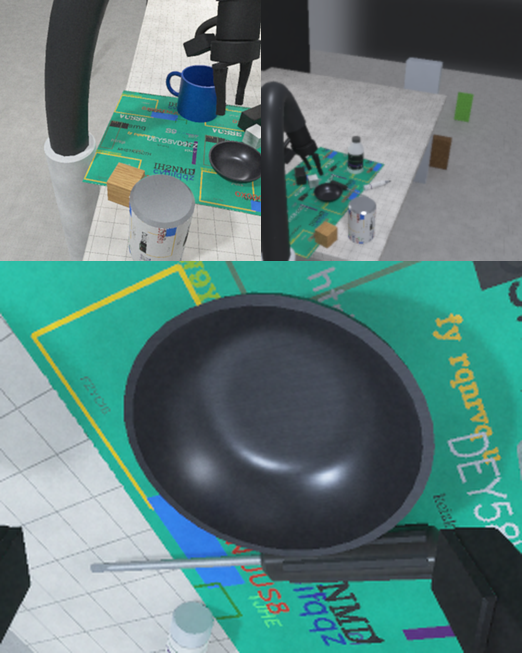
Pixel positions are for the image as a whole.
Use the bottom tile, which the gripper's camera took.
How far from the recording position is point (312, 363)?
187 millimetres

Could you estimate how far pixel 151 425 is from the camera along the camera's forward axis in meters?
0.195

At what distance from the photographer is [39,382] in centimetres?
22.2

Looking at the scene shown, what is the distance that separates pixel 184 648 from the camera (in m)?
0.269

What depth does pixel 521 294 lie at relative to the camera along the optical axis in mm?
166

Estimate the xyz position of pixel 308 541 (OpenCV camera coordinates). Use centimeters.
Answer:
(1.5, 2.8, 20.4)

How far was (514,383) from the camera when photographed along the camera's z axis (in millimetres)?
182

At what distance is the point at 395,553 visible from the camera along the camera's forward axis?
8.27 inches

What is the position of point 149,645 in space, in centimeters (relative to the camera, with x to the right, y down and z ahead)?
(-5.8, 9.8, 31.1)

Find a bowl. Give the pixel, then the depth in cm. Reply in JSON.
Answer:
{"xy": [278, 424], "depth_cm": 20.3}

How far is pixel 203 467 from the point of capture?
0.210 meters

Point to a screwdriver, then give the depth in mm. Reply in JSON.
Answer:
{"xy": [361, 563], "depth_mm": 213}
